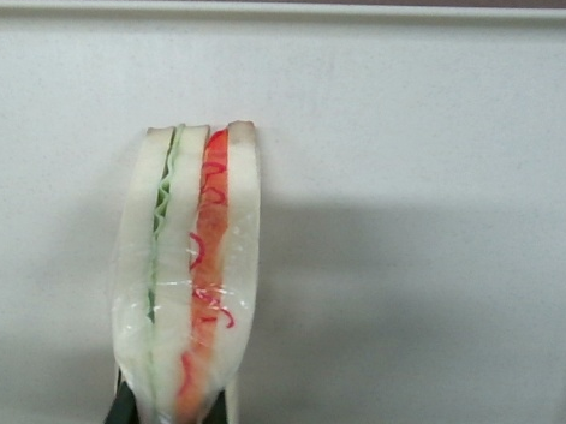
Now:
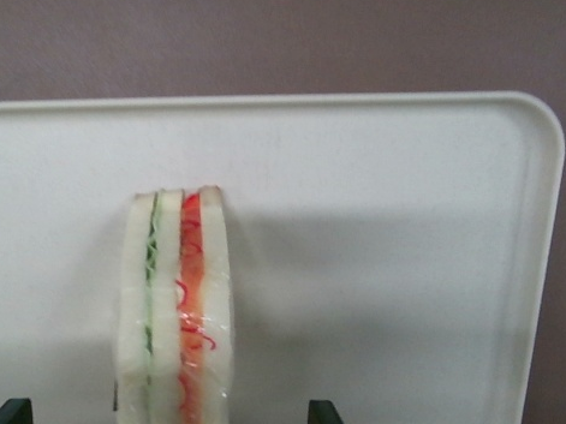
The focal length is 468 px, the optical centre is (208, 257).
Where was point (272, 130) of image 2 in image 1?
[325, 53]
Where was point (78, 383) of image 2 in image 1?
[70, 357]
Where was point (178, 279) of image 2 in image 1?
[193, 232]
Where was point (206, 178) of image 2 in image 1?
[238, 112]
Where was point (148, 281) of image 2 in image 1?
[155, 234]
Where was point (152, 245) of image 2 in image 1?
[164, 189]
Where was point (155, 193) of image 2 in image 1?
[173, 129]
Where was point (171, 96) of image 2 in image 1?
[199, 4]
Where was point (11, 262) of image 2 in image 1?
out of view
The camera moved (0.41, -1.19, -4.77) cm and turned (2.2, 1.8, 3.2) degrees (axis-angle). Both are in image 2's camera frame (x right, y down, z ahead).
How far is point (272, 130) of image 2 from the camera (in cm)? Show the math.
Match in image 1: (325, 53)
Lens distortion: small
Corrected for the turn = (325, 53) rotated by (-2.2, -1.8, -3.2) degrees = (297, 70)
Disparity in y = 70 - 130 = -60 px
Pixels from centre = 70 - 257 = -187 px
Depth = (focal length · move down - pixels from centre · move ahead) / disparity = (468 · (-1.19) - (-187) · (-4.77)) / (-60) = (-556.92 - 891.99) / (-60) = -1448.91 / (-60) = 24.1 cm
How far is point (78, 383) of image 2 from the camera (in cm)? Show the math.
Match in image 1: (70, 357)
Lens distortion: small
Corrected for the turn = (70, 357) rotated by (-2.2, -1.8, -3.2) degrees = (59, 385)
Disparity in x = 59 - 78 = -19 px
Pixels from centre = 59 - 208 = -149 px
Depth = (focal length · move right - pixels from centre · move ahead) / disparity = (468 · 0.41 - (-149) · (-4.77)) / (-19) = (191.88 - 710.73) / (-19) = -518.85 / (-19) = 27.3 cm
